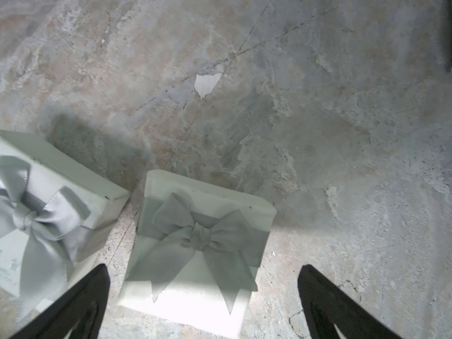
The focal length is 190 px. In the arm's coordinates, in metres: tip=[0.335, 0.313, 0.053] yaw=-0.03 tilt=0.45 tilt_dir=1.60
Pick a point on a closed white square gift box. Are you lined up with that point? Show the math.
Closed white square gift box: at (198, 249)
Spot straight below the gripper: (203, 266)
Offset right in the picture ≈ -0.002 m
Offset up in the picture ≈ 0.009 m
Picture right, in the arm's axes = (cos(yaw), sin(yaw)) = (cos(-0.03), sin(-0.03)) = (1.000, -0.030)
Picture up, in the arm's axes = (-sin(yaw), cos(yaw)) = (0.030, 1.000)
Move = offset right × picture right + offset up × picture up = -0.002 × (1.000, -0.030) + 0.009 × (0.030, 1.000) = (-0.002, 0.009) m
New position = tip + move = (0.335, 0.313) + (-0.002, 0.009) = (0.333, 0.322) m
Length of the move = √((-0.002)² + 0.009²) = 0.009 m
Lined up (within 0.02 m)? 0.009 < 0.02, so yes
